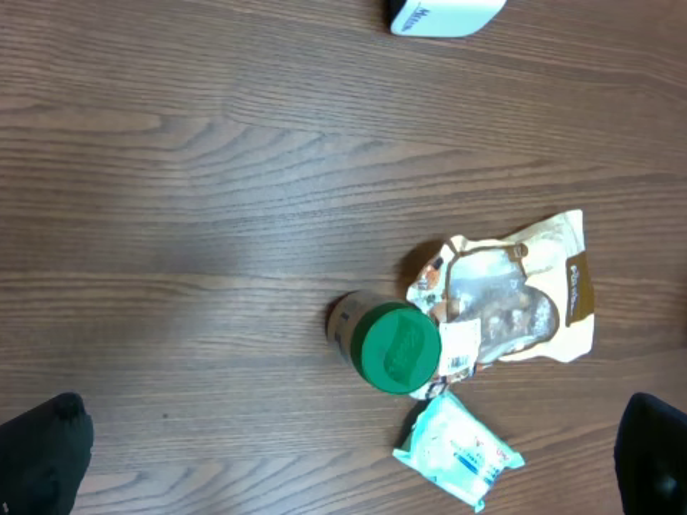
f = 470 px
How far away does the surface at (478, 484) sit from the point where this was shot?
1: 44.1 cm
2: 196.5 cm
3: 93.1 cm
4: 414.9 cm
1
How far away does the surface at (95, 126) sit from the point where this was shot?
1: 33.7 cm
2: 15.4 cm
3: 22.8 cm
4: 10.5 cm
1
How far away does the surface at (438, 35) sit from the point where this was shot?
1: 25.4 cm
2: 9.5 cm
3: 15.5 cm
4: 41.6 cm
4
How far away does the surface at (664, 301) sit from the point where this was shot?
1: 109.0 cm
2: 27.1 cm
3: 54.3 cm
3
